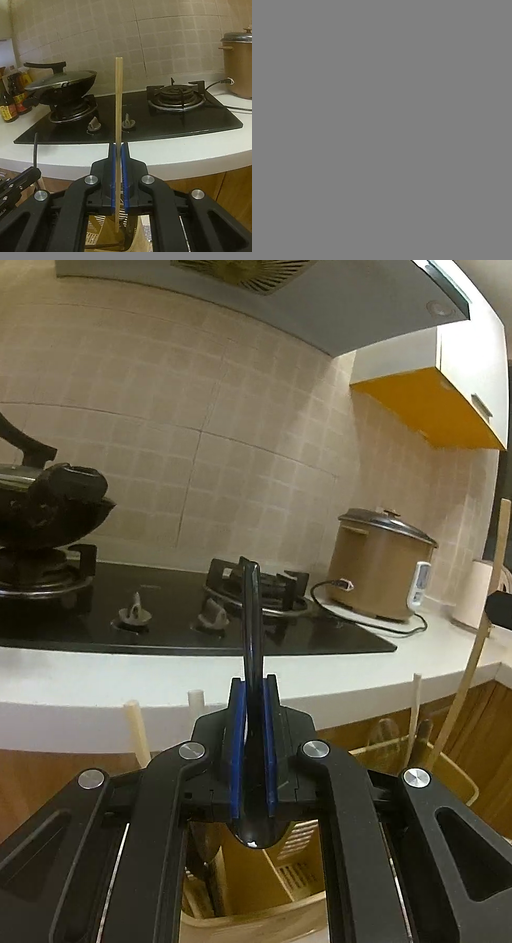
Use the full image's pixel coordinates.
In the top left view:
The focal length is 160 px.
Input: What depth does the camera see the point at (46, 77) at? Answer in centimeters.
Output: Its depth is about 52.2 cm.
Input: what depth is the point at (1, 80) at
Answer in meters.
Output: Approximately 0.636 m.
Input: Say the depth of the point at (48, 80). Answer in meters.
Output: It's about 0.485 m away.
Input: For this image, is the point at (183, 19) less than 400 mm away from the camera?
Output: no
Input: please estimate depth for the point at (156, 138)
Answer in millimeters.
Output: The point at (156, 138) sits about 387 mm away.
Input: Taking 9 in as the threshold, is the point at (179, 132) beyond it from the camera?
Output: yes
